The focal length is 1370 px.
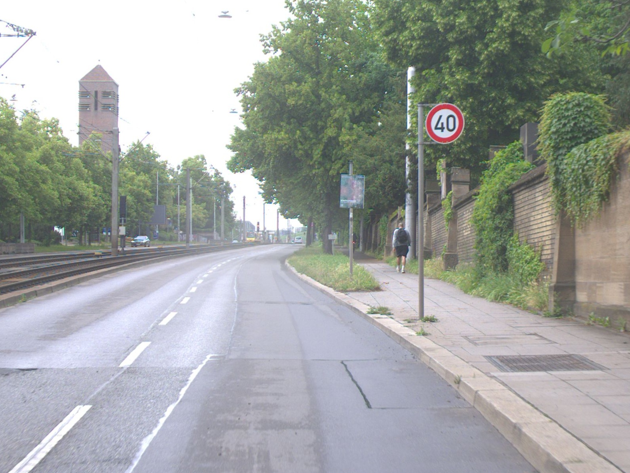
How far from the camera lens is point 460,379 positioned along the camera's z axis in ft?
41.2

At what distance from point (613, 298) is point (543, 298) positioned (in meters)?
3.48

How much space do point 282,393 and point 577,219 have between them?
9705 millimetres

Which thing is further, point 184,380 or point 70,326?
point 70,326

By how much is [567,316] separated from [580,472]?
12643 millimetres

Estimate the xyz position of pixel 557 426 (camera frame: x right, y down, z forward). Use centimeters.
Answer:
(162, 127, 919)

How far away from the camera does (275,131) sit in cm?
7974

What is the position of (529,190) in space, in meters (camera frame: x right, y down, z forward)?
(4.15, -0.88, 26.48)

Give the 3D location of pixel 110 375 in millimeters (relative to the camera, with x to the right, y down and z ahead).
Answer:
(-1981, 1343, 13282)

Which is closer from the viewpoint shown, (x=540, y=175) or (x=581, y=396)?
(x=581, y=396)

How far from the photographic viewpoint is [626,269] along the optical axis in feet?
58.0

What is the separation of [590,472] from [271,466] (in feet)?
6.73

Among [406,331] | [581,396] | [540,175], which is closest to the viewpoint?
[581,396]

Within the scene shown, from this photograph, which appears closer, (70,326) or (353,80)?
(70,326)

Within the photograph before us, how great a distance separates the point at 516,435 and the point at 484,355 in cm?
455

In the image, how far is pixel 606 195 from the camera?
18.3 metres

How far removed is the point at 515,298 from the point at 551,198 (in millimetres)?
2004

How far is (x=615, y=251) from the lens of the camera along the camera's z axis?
18377mm

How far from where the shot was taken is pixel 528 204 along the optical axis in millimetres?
26613

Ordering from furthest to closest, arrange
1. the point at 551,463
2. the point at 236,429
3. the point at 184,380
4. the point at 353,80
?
1. the point at 353,80
2. the point at 184,380
3. the point at 236,429
4. the point at 551,463

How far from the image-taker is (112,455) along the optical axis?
28.9ft

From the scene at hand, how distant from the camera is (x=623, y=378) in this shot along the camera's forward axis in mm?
11743

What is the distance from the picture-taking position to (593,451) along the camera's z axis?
8.15 meters
